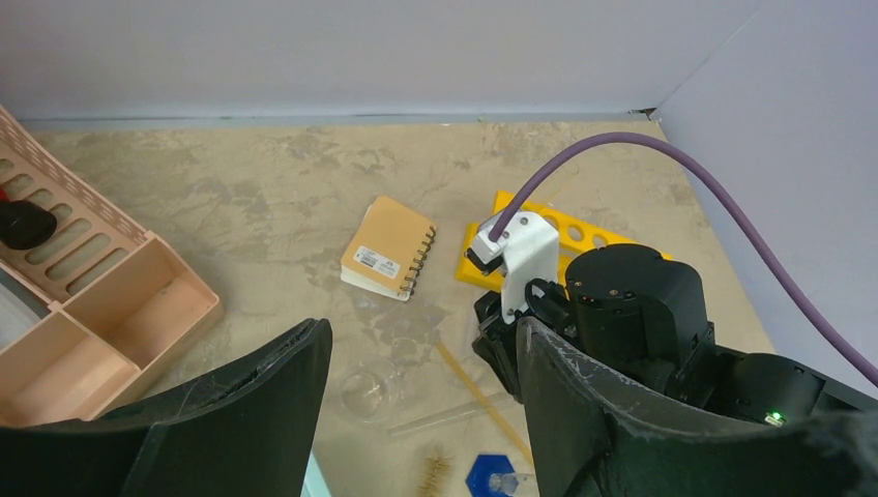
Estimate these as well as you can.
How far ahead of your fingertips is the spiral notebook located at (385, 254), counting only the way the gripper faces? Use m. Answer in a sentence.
The remaining forward travel before the fingers are even with the spiral notebook located at (385, 254) is 0.257m.
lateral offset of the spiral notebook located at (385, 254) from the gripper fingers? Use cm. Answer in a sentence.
The side offset from the fingertips to the spiral notebook located at (385, 254) works out to 6.0cm to the left.
